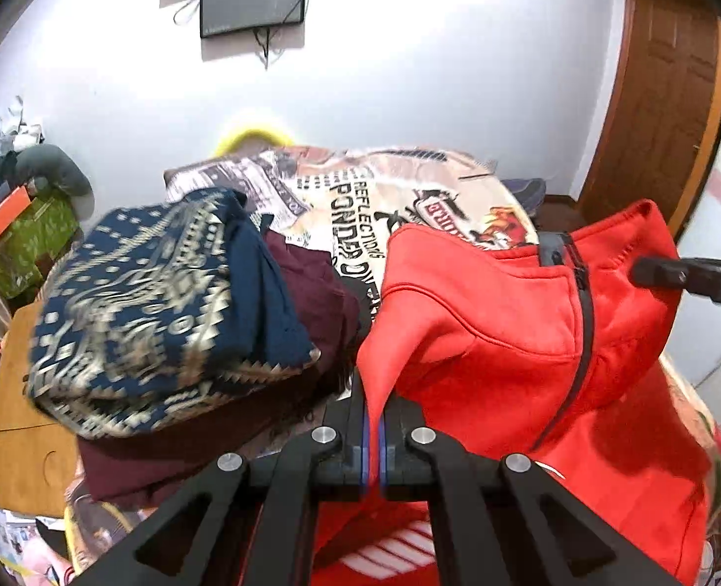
Input: Please determine whether the red zip-up hoodie at pixel <512, 326> is closer to the camera than the surface at <147, 180>. Yes or no?
Output: yes
Input: Quick sanity check: the surface at <386, 143> more than 2800 millimeters out from the camera? Yes or no?
Output: no
Input: Tell me which of the surface at <250, 298> and the surface at <285, 208> sits nearer to the lens.
Output: the surface at <250, 298>
Input: Straight-line distance, the surface at <285, 208> to the red zip-up hoodie at pixel <512, 326> (millimeters)?
Output: around 454 millimeters
Input: Who's farther from the camera here, the surface at <218, 438> or the surface at <419, 302>?
Output: the surface at <218, 438>
